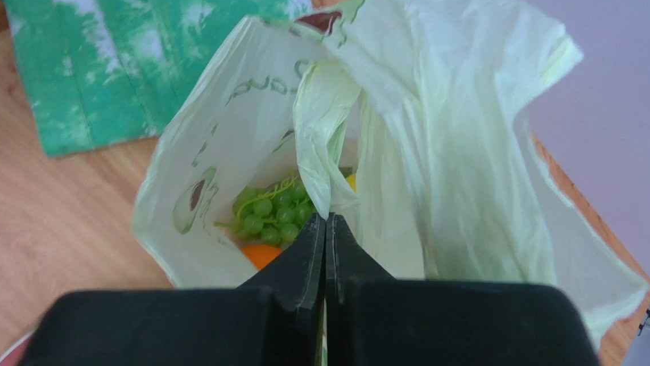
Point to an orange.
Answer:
[260,255]

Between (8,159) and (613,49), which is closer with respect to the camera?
(8,159)

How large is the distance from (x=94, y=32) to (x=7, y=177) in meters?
0.150

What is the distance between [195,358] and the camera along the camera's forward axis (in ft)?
0.100

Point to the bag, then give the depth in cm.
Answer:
(443,146), 13.2 cm

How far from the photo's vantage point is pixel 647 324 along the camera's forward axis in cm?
58.6

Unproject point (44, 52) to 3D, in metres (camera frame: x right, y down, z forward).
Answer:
(-0.247, -0.114, 0.317)

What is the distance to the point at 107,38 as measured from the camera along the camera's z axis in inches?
13.04

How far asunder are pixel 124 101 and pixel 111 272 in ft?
0.521

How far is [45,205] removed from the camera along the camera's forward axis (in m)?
0.328

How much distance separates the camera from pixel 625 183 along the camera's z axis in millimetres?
484

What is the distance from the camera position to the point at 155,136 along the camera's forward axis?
0.366m

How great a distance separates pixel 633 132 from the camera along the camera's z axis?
0.431 m

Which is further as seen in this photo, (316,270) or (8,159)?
(8,159)

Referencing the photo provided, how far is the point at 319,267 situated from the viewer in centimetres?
9.1

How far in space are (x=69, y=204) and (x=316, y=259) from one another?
1.095 feet

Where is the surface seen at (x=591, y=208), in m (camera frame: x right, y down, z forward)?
(0.402, 0.038, 0.548)

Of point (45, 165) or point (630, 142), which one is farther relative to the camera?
point (630, 142)

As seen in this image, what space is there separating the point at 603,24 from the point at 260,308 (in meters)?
0.484
